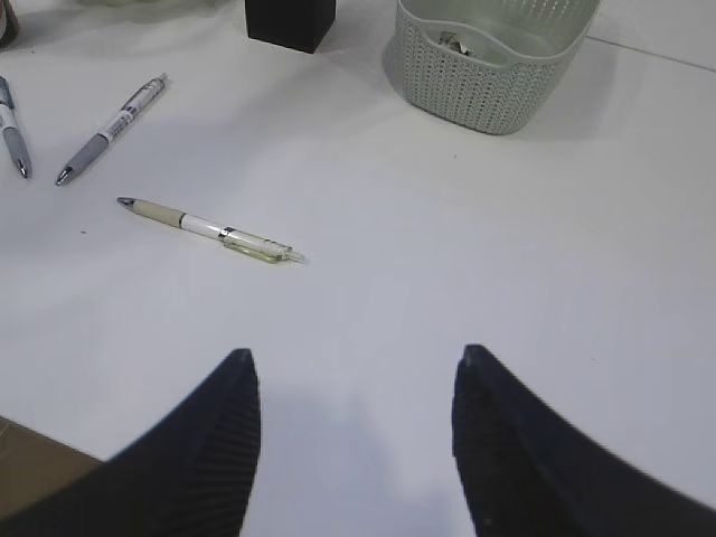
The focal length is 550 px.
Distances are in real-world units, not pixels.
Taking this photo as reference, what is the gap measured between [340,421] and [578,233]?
24.2 cm

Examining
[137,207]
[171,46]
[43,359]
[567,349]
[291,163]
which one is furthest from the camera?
[171,46]

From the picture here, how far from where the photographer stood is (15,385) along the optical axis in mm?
335

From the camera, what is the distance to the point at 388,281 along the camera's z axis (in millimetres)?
397

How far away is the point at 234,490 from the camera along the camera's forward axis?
0.10 metres

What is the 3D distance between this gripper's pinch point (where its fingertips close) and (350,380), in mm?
237

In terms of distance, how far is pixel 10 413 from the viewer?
1.066 feet

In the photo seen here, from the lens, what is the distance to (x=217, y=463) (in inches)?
3.43

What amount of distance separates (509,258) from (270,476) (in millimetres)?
229

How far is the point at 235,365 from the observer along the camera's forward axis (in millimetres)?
105

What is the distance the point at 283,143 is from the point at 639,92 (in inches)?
14.22

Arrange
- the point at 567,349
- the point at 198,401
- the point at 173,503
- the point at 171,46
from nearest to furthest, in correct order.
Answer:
the point at 173,503 → the point at 198,401 → the point at 567,349 → the point at 171,46

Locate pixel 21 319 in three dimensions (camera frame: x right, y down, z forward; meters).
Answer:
(-0.220, 0.047, 0.360)

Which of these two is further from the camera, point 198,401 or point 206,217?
point 206,217

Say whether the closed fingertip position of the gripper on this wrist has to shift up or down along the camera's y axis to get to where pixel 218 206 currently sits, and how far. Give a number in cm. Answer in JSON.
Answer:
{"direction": "up", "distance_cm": 5.7}

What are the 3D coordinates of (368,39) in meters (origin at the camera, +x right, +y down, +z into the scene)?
(0.009, -0.217, 0.576)

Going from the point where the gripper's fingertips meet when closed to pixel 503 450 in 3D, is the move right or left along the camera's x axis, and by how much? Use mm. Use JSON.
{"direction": "right", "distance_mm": 24}

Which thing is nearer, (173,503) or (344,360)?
(173,503)

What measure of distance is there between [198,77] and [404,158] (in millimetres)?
212

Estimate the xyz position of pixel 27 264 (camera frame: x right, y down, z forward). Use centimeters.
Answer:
(-23.1, 1.2, 38.5)

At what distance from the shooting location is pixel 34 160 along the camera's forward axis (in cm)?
44.2

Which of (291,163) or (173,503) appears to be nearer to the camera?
(173,503)

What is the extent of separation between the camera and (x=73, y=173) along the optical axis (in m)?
0.43

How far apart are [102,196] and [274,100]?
175 mm

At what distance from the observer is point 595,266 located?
419 millimetres

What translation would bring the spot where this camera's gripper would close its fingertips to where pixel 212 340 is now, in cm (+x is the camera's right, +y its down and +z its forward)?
(-9.6, 3.6, 23.9)

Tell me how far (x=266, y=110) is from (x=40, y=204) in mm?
199
